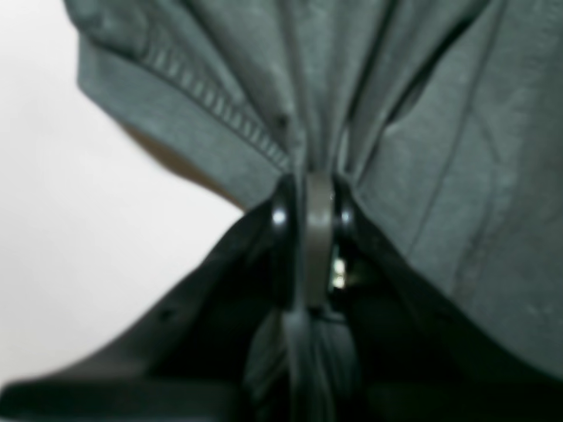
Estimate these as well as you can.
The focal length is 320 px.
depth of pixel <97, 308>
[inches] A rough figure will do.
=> 5
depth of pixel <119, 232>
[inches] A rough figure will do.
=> 5
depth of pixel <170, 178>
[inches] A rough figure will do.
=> 5
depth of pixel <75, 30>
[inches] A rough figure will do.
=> 5
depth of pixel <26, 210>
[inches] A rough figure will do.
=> 5
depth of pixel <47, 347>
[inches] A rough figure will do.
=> 6
